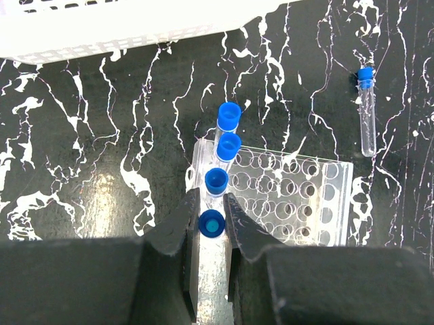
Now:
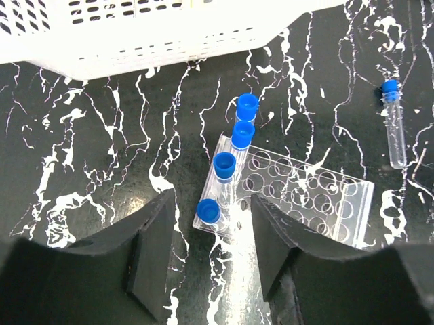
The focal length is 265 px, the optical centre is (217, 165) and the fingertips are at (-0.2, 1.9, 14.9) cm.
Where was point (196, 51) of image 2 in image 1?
[167, 35]
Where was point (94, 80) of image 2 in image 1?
[50, 64]
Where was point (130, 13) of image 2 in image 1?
out of view
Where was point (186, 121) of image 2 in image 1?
[158, 110]
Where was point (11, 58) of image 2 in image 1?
out of view
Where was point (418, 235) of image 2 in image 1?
[382, 218]
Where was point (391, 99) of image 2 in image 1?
[366, 86]
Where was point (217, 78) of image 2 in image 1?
[190, 63]
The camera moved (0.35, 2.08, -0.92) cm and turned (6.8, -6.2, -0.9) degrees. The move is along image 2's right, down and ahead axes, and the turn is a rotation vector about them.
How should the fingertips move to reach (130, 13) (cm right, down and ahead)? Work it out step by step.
Same point in image 1: out of view, so can't triangulate
Depth by eye ≈ 25.1 cm
Right of the camera ≈ -8.4 cm
Down from the camera ≈ -14.6 cm
Offset = (right, down, depth) - fingertips = (-8.4, -14.6, 25.1) - (-0.2, 1.9, 14.9) = (-8.2, -16.5, 10.2) cm
Between the fingers? no
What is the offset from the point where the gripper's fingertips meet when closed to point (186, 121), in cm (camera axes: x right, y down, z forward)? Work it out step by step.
Same point in image 1: (158, 110)
Lens distortion: small
Without the rotation = (158, 110) rotated by (-6.8, 6.2, 0.9) degrees = (189, 142)
Parallax in y = 142 - 121 = 21 px
Pixels from centre = 142 - 165 = -23 px
Depth = (focal length * move down - pixels from centre * move ahead) / parallax = (265 * 2.08 - (-23) * (-0.92)) / 21 = (551.2 - 21.16) / 21 = 530.04 / 21 = 25.2 cm
Right of the camera = (x - centre x) * depth / focal length = (186 - 217) * 25.2 / 265 = -2.9 cm
Down from the camera = (y - centre y) * depth / focal length = (121 - 165) * 25.2 / 265 = -4.2 cm
Offset = (right, down, depth) - fingertips = (-2.9, -4.2, 25.2) - (-0.2, 1.9, 14.9) = (-2.7, -6.1, 10.3) cm
Between the fingers? no
